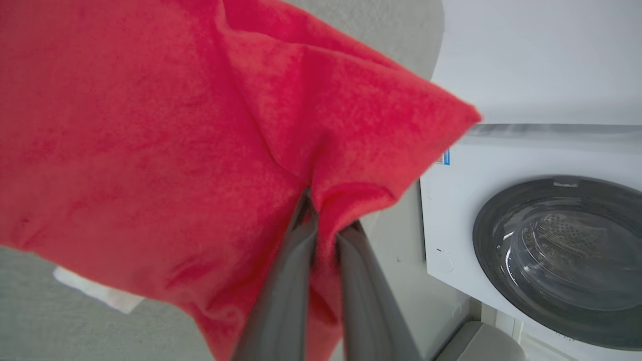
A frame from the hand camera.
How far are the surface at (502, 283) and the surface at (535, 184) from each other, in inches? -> Straight line: 12.1 inches.
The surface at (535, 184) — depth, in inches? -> Around 25.6 inches.
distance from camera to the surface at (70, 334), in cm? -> About 13.7 centimeters.
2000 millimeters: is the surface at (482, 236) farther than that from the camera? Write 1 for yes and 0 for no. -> 0
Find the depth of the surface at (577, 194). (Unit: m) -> Close to 0.576 meters.
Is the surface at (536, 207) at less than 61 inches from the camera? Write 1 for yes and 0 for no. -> 1
